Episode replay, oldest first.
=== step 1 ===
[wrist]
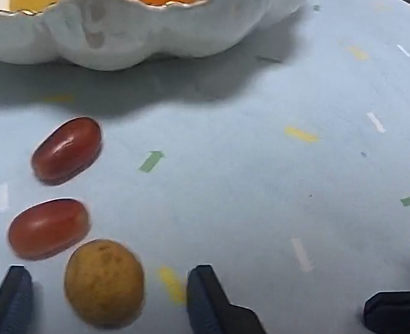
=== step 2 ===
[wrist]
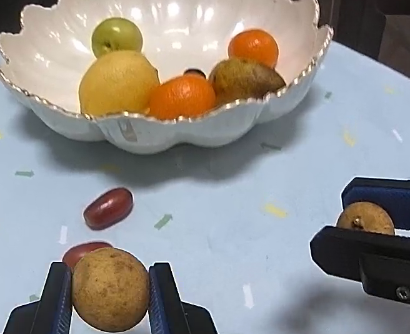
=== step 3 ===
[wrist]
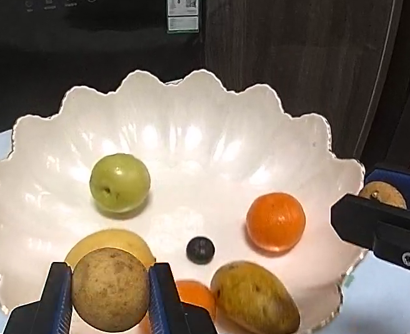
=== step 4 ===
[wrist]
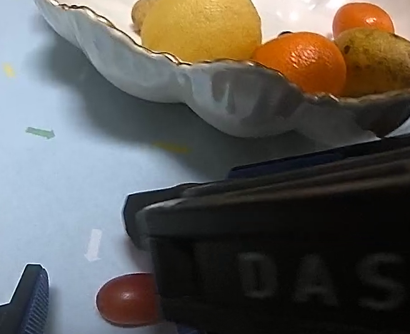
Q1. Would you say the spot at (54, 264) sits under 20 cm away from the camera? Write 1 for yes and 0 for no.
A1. 1

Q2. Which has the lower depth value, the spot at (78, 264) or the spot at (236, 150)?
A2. The spot at (78, 264)

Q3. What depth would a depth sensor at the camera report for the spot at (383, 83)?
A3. Around 16.3 cm

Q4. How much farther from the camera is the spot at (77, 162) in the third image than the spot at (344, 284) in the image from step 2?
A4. 11.9 cm

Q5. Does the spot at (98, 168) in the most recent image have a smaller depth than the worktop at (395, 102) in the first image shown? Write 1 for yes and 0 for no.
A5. 1

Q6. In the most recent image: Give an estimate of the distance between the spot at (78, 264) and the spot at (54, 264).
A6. Around 0.9 cm

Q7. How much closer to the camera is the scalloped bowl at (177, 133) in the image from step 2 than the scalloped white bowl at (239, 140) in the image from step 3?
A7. 13.0 cm

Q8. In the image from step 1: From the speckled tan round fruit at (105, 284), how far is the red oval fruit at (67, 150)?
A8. Around 6.4 cm

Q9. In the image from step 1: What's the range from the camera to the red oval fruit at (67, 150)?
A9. Around 14.5 cm

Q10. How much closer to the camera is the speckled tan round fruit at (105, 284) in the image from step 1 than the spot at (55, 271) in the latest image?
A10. 2.8 cm

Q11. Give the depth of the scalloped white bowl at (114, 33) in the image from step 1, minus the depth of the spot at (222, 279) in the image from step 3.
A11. -7.8 cm

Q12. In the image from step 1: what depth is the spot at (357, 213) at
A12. Around 15.4 cm

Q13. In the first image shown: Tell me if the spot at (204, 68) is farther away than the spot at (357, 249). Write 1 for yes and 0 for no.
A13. 1

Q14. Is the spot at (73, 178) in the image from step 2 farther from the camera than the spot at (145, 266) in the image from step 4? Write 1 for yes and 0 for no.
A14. 1

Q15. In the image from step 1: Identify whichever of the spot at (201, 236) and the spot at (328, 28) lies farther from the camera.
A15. The spot at (328, 28)

